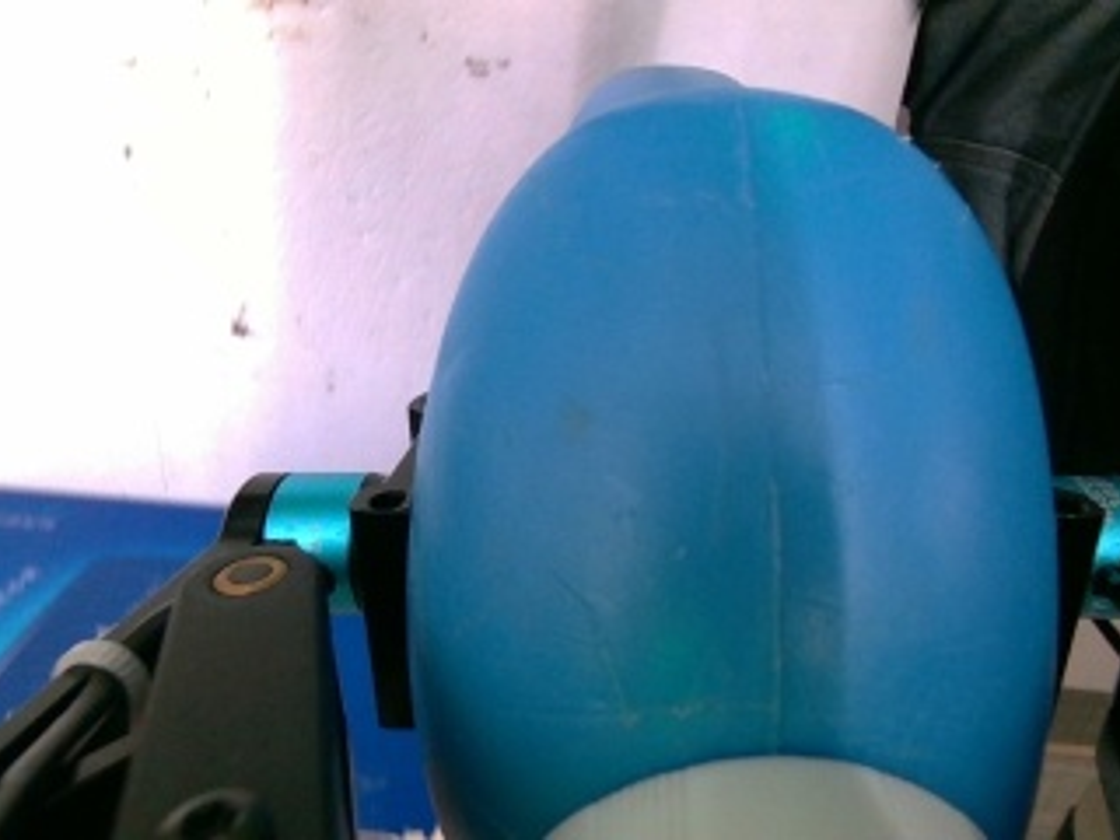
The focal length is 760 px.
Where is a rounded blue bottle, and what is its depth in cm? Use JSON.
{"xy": [733, 544], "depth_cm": 6.2}
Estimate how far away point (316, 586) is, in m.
0.07
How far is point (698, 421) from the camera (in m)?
0.06
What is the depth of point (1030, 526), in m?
0.07
